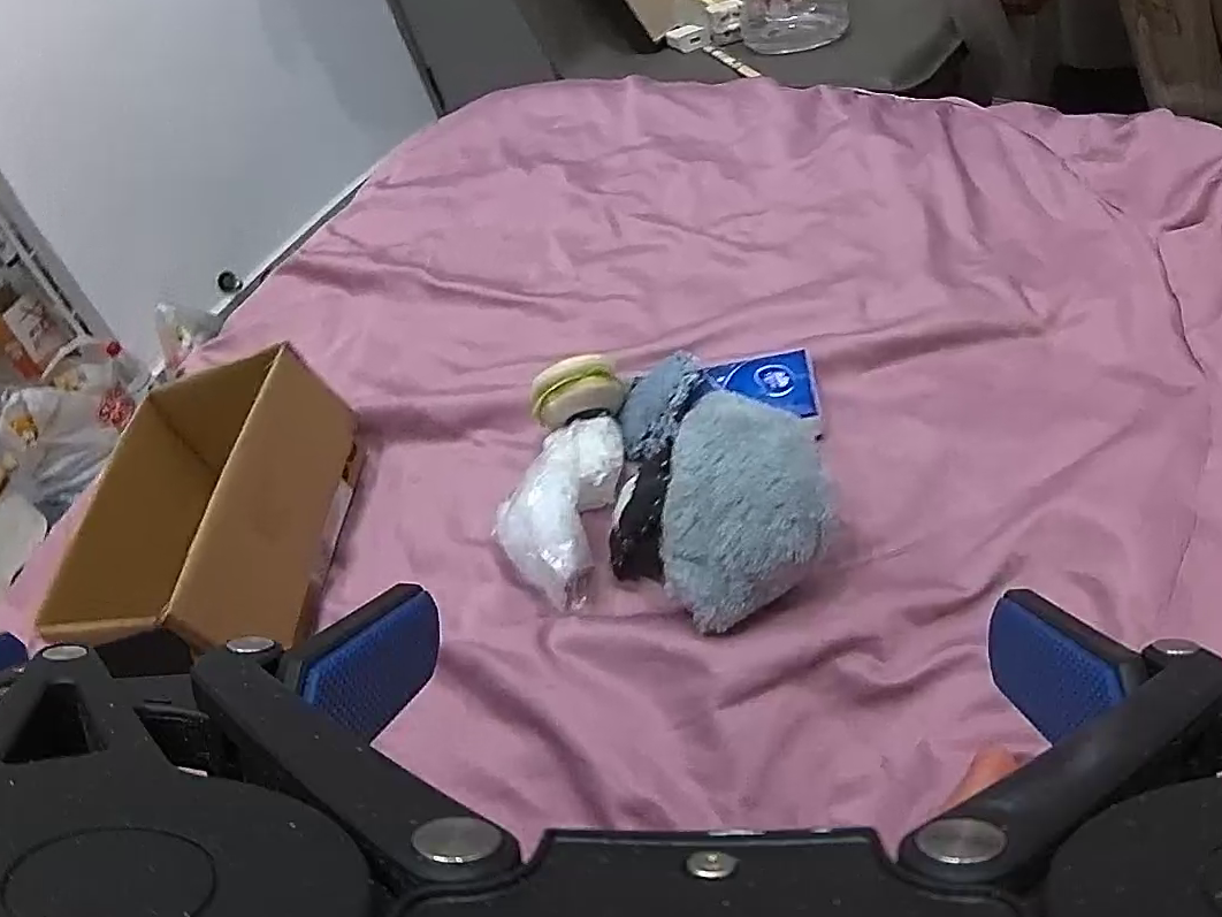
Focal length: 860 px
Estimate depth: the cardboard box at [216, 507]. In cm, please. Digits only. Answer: 37.6
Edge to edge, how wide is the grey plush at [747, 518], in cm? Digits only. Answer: 6.7
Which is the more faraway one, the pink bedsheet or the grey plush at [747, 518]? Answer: pink bedsheet
